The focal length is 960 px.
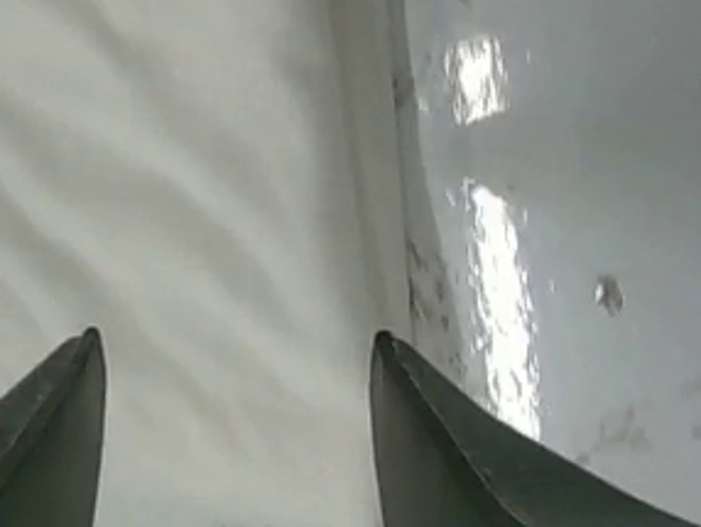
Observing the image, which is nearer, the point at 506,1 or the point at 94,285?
the point at 506,1

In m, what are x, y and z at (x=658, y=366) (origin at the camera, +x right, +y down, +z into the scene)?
(0.057, 0.019, 0.186)

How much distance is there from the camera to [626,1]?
16.8 centimetres

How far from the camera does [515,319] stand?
196 millimetres

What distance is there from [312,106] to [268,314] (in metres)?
0.049

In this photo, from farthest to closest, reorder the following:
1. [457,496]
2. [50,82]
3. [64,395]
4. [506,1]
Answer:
1. [50,82]
2. [506,1]
3. [64,395]
4. [457,496]

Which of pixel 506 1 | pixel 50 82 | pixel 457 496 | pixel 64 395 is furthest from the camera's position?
pixel 50 82

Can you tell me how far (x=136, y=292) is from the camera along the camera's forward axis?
22.1 centimetres

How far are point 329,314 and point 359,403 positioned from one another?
0.025 m

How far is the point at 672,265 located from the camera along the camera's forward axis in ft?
0.587

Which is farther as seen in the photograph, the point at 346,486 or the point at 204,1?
the point at 346,486

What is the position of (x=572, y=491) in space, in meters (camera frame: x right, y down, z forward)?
(0.020, 0.021, 0.091)

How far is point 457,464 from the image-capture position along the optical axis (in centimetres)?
9.6

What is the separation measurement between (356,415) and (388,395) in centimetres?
8.3

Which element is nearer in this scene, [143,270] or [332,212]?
[332,212]

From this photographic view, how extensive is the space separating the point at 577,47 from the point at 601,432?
0.248 feet

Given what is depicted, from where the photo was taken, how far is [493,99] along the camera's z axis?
0.184m

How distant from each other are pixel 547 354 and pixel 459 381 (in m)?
0.021

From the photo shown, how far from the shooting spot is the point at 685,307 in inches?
7.09

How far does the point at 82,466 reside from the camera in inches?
4.95

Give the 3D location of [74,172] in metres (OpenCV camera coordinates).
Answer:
(-0.064, -0.021, 0.216)

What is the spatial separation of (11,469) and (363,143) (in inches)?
4.83

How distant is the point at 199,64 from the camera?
192mm
